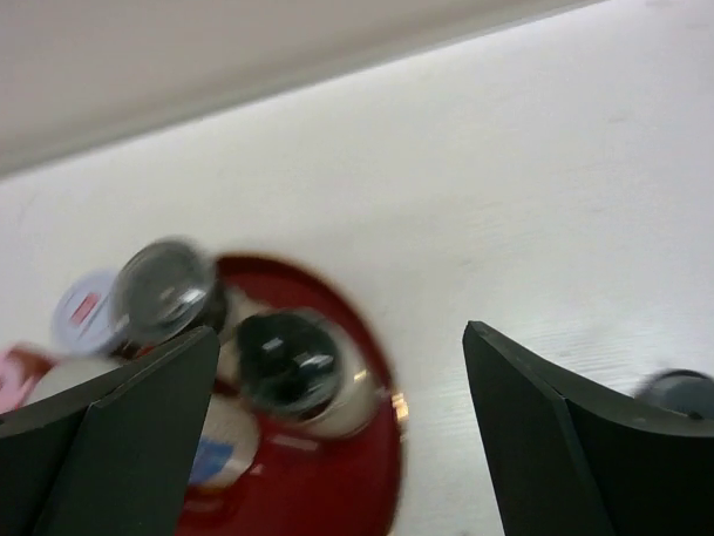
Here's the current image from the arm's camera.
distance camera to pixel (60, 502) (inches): 3
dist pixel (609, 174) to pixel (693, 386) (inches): 8
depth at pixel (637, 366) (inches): 12
